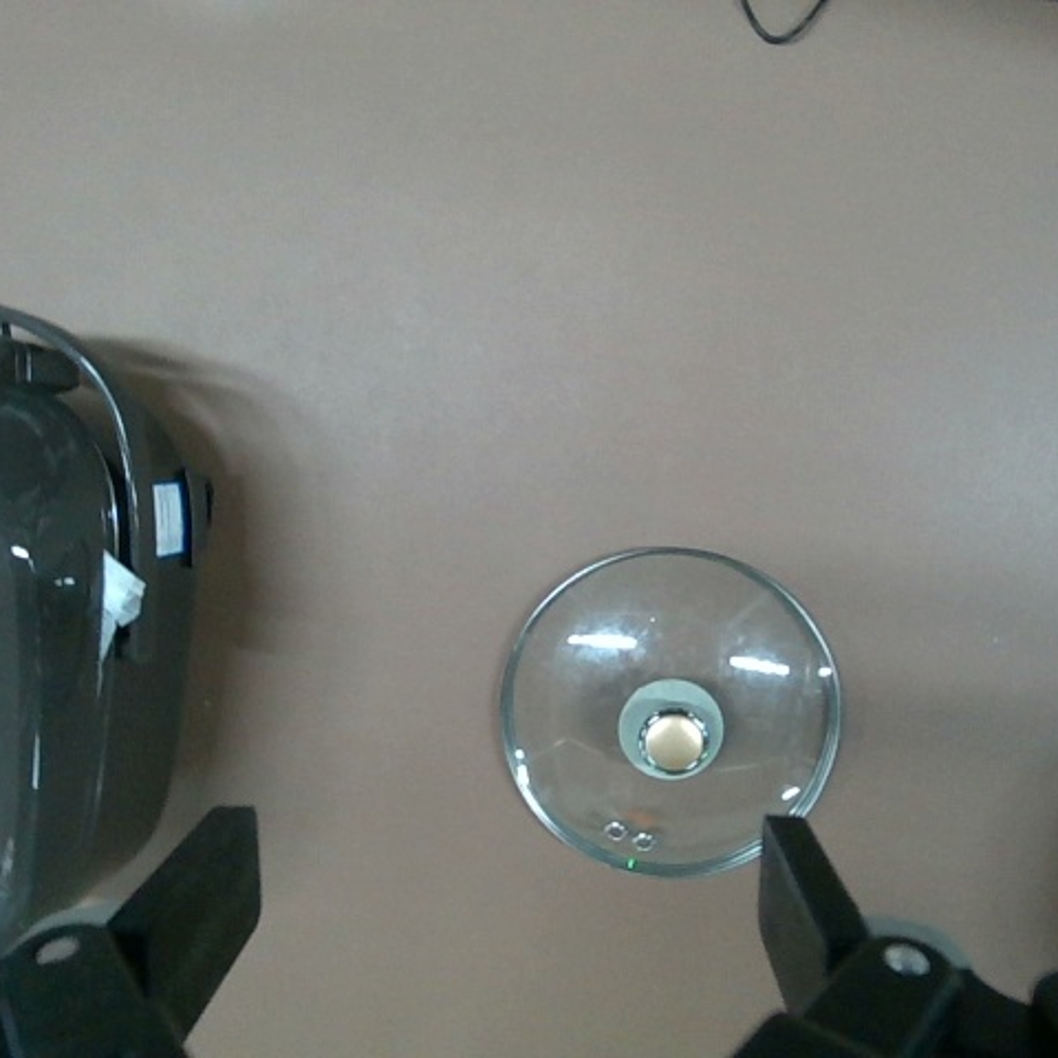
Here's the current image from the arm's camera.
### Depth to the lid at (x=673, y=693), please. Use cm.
57.7 centimeters

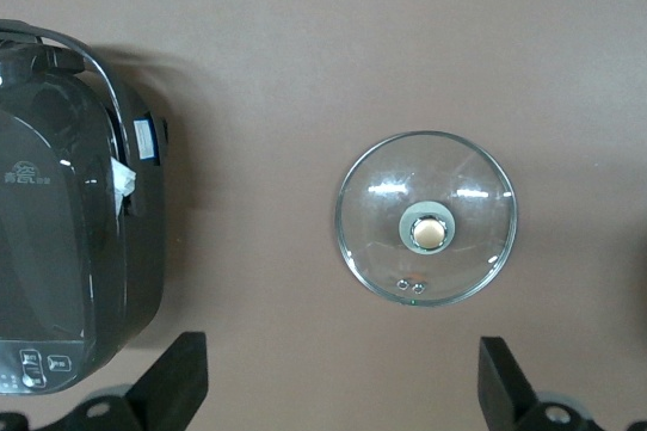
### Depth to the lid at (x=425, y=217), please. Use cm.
56.8 centimeters

